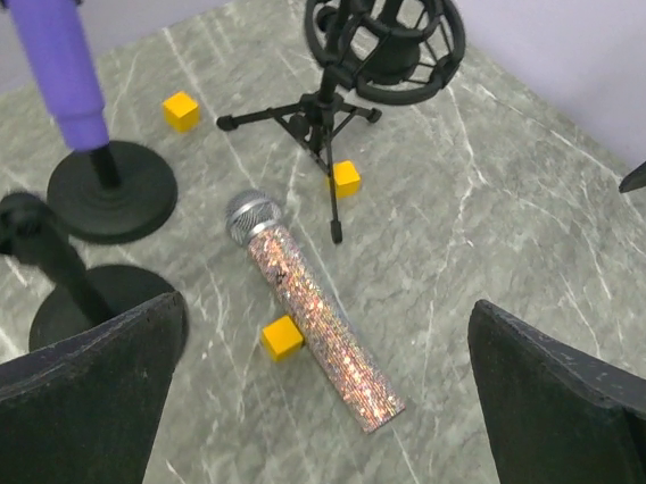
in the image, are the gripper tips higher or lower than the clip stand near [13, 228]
Lower
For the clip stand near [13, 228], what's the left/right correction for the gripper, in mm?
Left by 152 millimeters
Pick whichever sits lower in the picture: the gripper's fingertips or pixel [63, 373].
Pixel [63, 373]
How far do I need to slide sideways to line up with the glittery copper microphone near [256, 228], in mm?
Left by 71 millimeters
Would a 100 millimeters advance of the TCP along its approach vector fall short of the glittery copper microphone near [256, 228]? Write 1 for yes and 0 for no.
1
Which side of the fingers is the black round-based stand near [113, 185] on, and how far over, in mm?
Left by 202 millimeters
